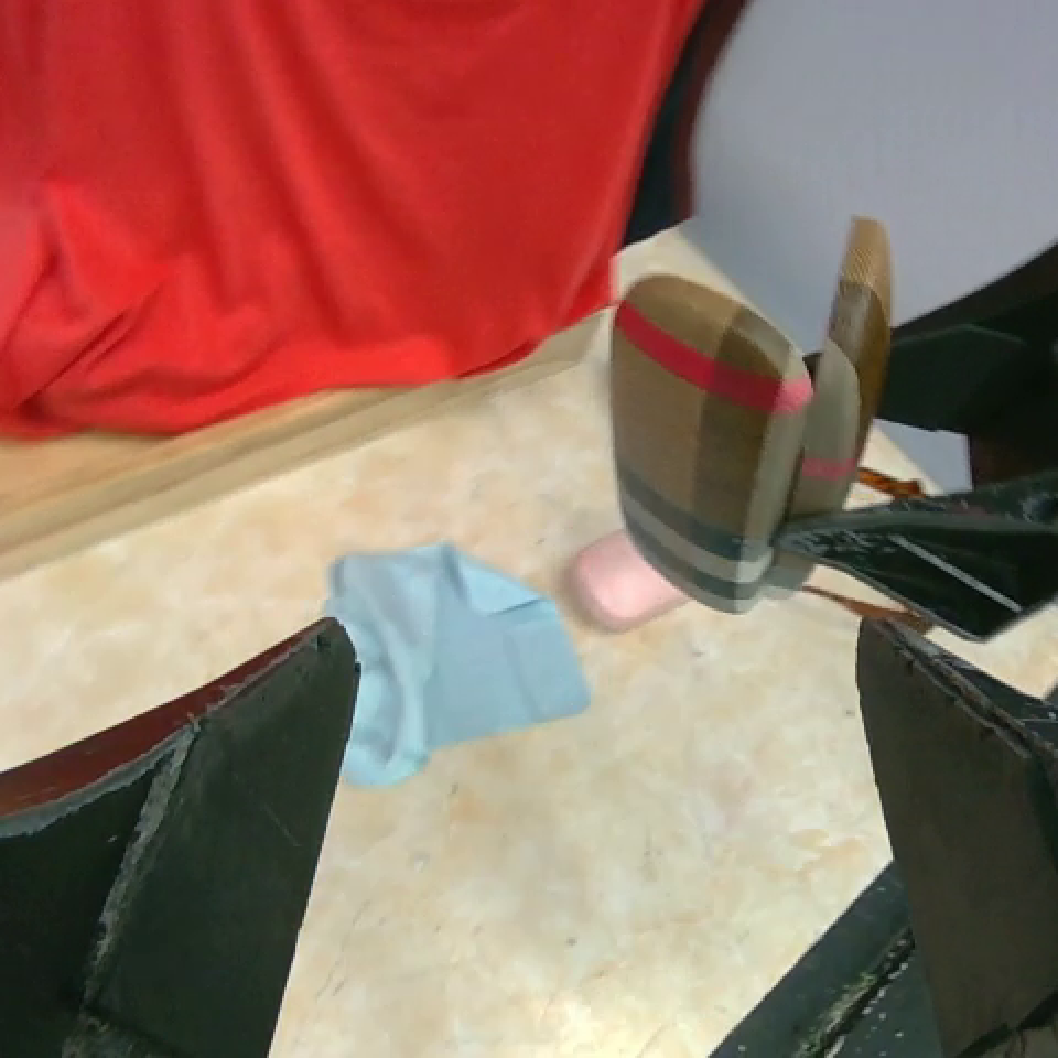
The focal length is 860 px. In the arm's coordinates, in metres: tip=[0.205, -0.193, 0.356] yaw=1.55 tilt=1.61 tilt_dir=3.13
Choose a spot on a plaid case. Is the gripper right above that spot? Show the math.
Plaid case: at (710, 386)
Going straight down, the gripper lands at: (373, 1048)
Gap right in the picture ≈ 0.031 m
Gap up in the picture ≈ 0.093 m
Picture right, in the arm's axes = (cos(yaw), sin(yaw)) = (cos(1.55), sin(1.55)) = (0.021, 1.000)
Picture up, in the arm's axes = (-sin(yaw), cos(yaw)) = (-1.000, 0.021)
Move = gap right × picture right + gap up × picture up = 0.031 × (0.021, 1.000) + 0.093 × (-1.000, 0.021) = (-0.092, 0.033) m
Target = tip + move = (0.205, -0.193) + (-0.092, 0.033) = (0.113, -0.160) m
Distance to move = √((-0.092)² + 0.033²) = 0.098 m
Lined up (within 0.02 m)? 0.098 ≥ 0.02, so no
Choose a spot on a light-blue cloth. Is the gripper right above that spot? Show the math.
Light-blue cloth: at (466, 651)
Going straight down, the gripper lands at: (373, 1048)
Gap right in the picture ≈ 0.017 m
Gap up in the picture ≈ 0.216 m
Picture right, in the arm's axes = (cos(yaw), sin(yaw)) = (cos(1.55), sin(1.55)) = (0.021, 1.000)
Picture up, in the arm's axes = (-sin(yaw), cos(yaw)) = (-1.000, 0.021)
Move = gap right × picture right + gap up × picture up = 0.017 × (0.021, 1.000) + 0.216 × (-1.000, 0.021) = (-0.216, 0.022) m
Target = tip + move = (0.205, -0.193) + (-0.216, 0.022) = (-0.011, -0.171) m
Distance to move = √((-0.216)² + 0.022²) = 0.217 m
Lined up (within 0.02 m)? 0.217 ≥ 0.02, so no
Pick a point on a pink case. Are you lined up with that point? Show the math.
Pink case: at (622, 594)
Going straight down, the gripper lands at: (373, 1048)
Gap right in the picture ≈ 0.109 m
Gap up in the picture ≈ 0.263 m
Picture right, in the arm's axes = (cos(yaw), sin(yaw)) = (cos(1.55), sin(1.55)) = (0.021, 1.000)
Picture up, in the arm's axes = (-sin(yaw), cos(yaw)) = (-1.000, 0.021)
Move = gap right × picture right + gap up × picture up = 0.109 × (0.021, 1.000) + 0.263 × (-1.000, 0.021) = (-0.261, 0.115) m
Target = tip + move = (0.205, -0.193) + (-0.261, 0.115) = (-0.056, -0.078) m
Distance to move = √((-0.261)² + 0.115²) = 0.285 m
Lined up (within 0.02 m)? 0.285 ≥ 0.02, so no
